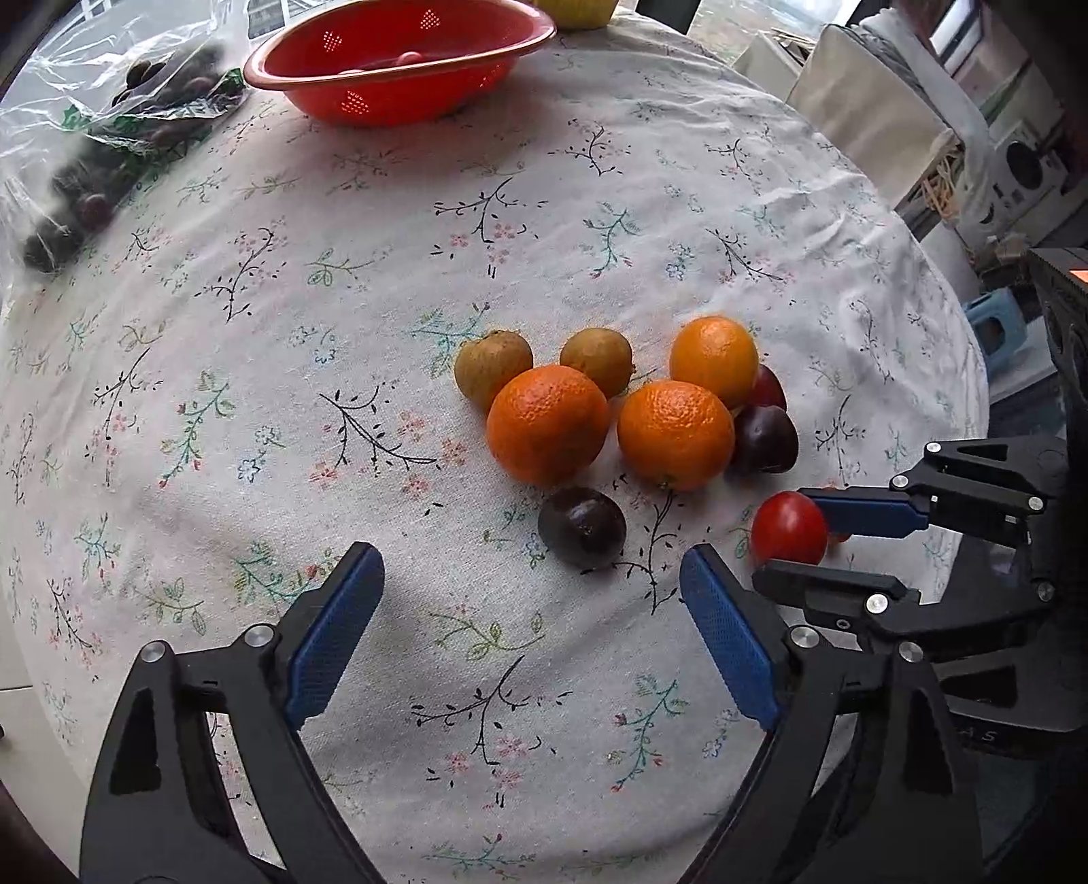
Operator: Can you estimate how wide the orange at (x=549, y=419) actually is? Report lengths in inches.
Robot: 1.5 inches
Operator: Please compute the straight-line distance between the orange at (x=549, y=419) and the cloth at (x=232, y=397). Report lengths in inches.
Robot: 5.1 inches
